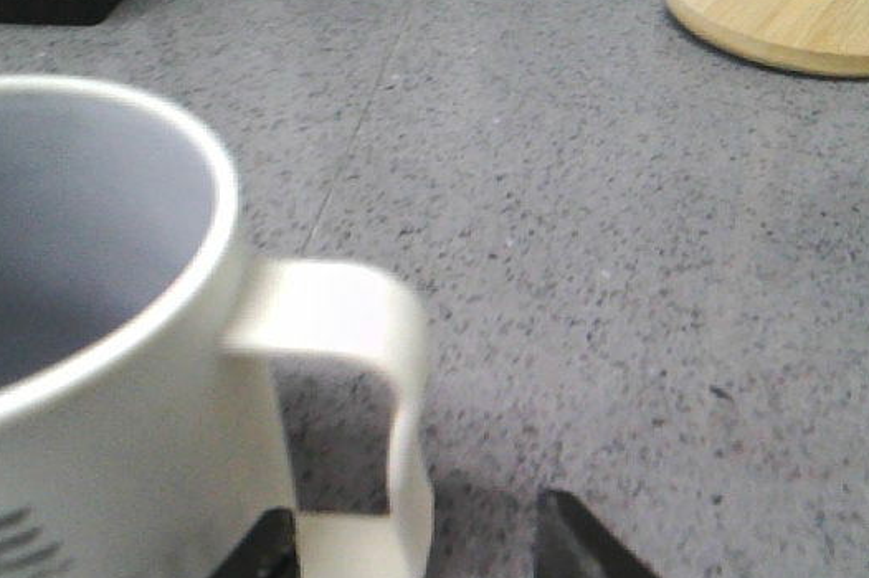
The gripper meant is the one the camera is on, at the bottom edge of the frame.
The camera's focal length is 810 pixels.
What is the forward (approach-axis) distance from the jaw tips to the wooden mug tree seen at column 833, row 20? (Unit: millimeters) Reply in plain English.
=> The wooden mug tree seen at column 833, row 20: 254 mm.
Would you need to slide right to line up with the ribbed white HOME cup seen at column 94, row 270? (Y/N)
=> N
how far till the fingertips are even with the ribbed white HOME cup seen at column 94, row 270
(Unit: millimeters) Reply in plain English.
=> Something like 39 mm.
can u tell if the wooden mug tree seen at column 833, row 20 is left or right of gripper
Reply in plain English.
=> My answer: right.
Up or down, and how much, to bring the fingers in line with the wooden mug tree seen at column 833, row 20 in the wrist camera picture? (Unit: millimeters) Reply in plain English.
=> 76 mm up.
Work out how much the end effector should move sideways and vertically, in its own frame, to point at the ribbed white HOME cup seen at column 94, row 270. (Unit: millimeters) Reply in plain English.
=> You'd move 58 mm left and 32 mm up.
